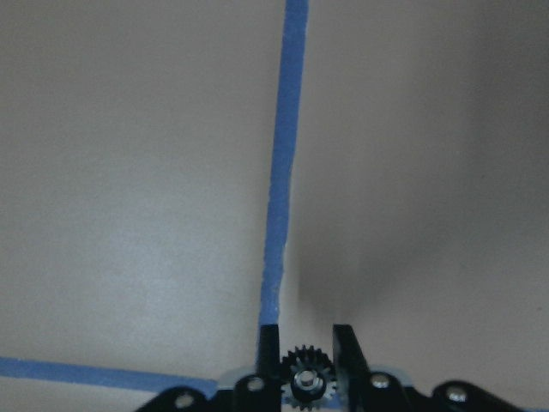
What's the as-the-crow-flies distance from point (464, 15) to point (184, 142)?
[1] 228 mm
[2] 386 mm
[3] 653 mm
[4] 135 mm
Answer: 4
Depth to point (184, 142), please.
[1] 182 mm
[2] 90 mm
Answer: 1
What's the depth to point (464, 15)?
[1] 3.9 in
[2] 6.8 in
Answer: 2
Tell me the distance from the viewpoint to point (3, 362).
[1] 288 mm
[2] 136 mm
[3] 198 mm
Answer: 3
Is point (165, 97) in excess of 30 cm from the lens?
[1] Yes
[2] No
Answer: 2
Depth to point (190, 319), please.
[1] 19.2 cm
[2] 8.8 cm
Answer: 1
